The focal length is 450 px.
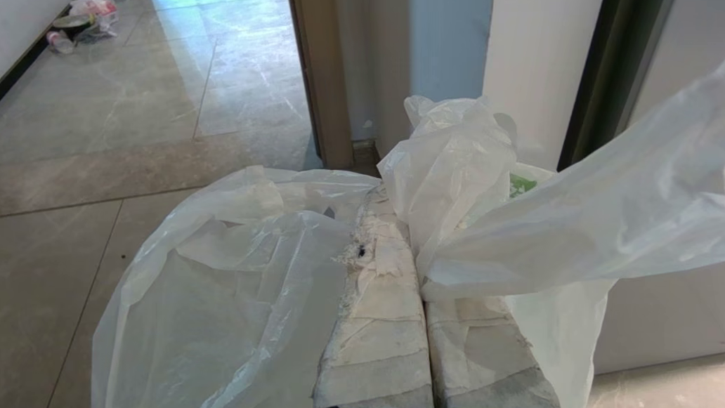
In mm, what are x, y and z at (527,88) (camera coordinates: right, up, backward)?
(149, 105, -415)

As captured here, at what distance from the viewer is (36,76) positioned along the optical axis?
72.04 inches

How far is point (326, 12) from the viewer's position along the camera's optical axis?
0.97 meters

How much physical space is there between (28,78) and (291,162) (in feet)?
4.27

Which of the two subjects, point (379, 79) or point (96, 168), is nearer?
point (379, 79)

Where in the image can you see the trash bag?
[215,297]

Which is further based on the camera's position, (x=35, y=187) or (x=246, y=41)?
(x=246, y=41)

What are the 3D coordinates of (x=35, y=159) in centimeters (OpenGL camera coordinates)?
(-98.4, 13.4, -137.7)

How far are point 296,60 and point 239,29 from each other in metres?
0.46

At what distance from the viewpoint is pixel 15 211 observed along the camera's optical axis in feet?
3.95

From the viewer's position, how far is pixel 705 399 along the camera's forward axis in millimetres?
712

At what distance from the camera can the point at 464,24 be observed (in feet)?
1.38

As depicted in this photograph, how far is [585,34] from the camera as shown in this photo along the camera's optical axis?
389 millimetres

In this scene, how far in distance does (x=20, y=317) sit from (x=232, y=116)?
2.631ft

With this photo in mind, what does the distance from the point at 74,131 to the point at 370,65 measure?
105.5 centimetres

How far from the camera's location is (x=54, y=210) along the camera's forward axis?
3.913 ft

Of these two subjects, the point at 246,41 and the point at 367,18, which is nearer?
the point at 367,18

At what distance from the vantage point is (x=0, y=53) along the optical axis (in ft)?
5.75
